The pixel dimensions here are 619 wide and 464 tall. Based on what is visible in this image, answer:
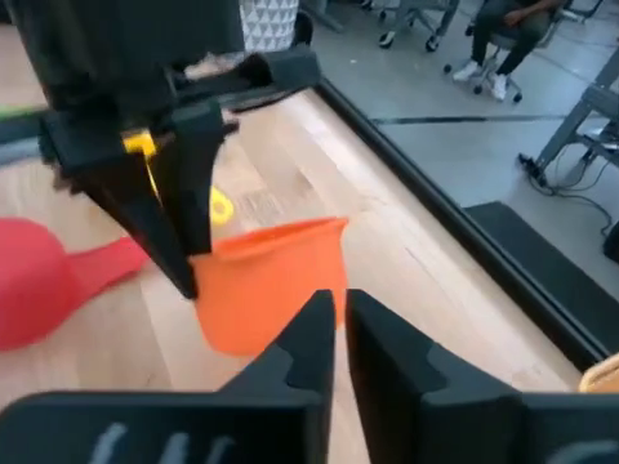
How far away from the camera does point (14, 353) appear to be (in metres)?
0.23

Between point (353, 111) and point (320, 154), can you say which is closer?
point (320, 154)

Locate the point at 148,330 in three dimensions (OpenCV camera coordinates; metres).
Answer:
(-0.105, 0.064, 0.267)

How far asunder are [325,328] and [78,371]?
21.7cm

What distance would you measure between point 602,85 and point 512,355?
8.120ft

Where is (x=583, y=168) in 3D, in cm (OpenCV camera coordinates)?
(168.8, -39.4, 261.0)

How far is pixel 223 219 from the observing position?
13.15 inches

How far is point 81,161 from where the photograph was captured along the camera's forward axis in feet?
0.49

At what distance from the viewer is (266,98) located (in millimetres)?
202

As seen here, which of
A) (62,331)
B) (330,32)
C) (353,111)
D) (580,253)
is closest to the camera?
(62,331)

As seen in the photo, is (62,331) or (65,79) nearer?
(65,79)

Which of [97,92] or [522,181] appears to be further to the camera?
[522,181]

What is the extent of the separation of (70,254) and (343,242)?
21.8 centimetres

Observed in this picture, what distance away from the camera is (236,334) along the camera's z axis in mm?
187

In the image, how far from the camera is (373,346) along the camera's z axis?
0.08 meters

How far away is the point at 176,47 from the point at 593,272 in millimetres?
2244

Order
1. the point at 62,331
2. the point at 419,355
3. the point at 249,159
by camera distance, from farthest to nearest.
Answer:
the point at 249,159, the point at 62,331, the point at 419,355

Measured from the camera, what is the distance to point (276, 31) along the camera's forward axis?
0.56 metres

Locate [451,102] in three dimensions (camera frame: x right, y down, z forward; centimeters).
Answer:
(100.8, -92.1, 299.5)

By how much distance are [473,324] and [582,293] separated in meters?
1.76

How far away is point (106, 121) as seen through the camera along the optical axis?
0.515ft

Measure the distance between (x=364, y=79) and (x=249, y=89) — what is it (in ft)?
9.60

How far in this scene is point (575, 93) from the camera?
12.626ft
